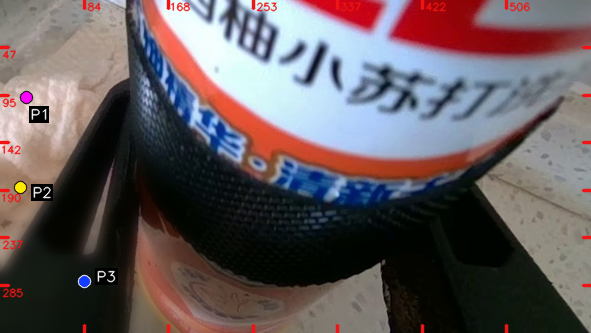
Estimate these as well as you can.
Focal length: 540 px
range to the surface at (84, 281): 80 mm.
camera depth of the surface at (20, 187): 168 mm.
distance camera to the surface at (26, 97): 172 mm.
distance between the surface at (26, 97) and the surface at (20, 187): 31 mm.
